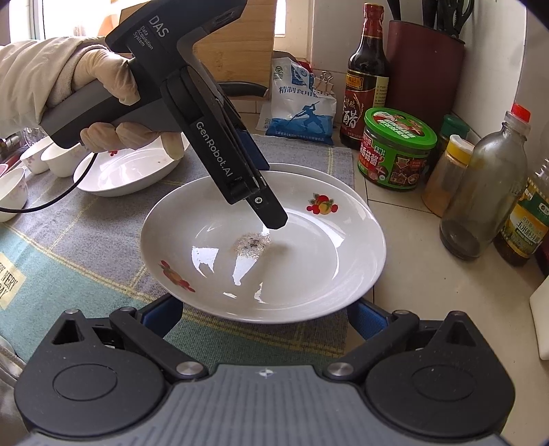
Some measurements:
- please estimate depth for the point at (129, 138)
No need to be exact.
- 157 mm
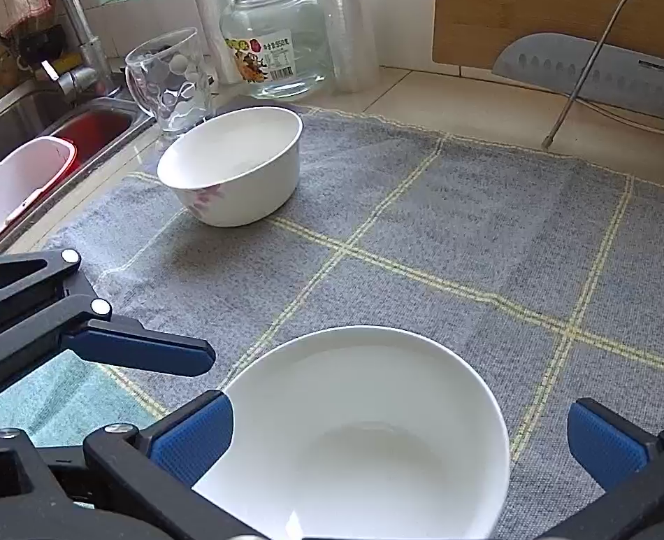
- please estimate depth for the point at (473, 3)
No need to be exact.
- 368 mm
